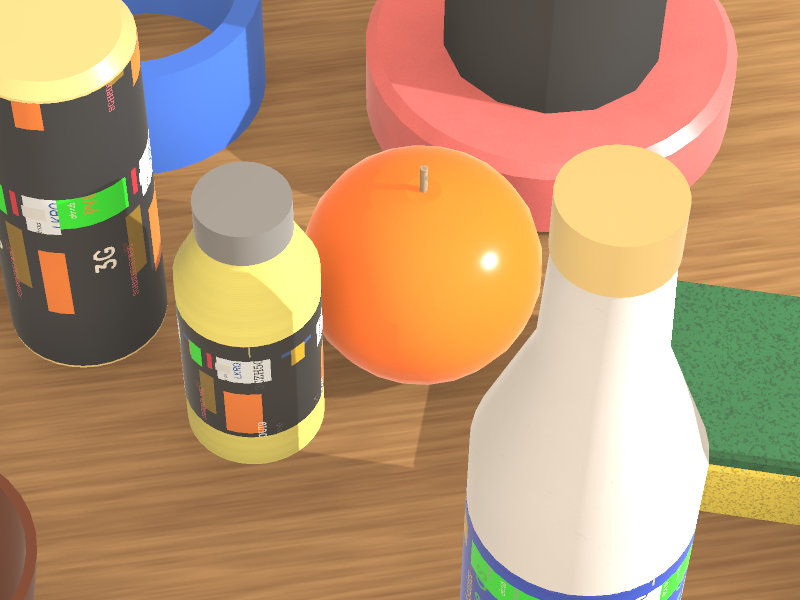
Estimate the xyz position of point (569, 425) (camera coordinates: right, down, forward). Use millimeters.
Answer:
(40, 29, 510)

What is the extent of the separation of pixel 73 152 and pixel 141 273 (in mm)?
70

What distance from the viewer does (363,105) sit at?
81.2 cm

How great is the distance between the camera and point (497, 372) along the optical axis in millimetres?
733

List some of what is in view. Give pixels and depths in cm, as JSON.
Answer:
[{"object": "bottle", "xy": [249, 317], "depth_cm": 65.2}]

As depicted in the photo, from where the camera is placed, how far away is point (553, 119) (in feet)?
2.492

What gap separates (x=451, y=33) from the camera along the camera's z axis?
769 millimetres

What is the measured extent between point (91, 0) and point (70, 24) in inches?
0.46

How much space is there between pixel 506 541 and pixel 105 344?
0.732 ft

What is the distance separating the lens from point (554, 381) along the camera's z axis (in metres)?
0.507

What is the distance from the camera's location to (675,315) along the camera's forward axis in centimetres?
70.7

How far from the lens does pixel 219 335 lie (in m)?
0.658

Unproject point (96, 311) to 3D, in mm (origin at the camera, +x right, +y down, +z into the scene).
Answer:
(-98, 4, 706)

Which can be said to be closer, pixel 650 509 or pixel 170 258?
pixel 650 509

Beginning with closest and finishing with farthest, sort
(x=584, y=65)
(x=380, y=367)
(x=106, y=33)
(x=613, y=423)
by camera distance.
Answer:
(x=613, y=423) → (x=106, y=33) → (x=380, y=367) → (x=584, y=65)

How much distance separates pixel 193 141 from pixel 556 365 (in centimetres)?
31.0

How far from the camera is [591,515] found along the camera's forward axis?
52.2cm

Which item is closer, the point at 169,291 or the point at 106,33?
the point at 106,33
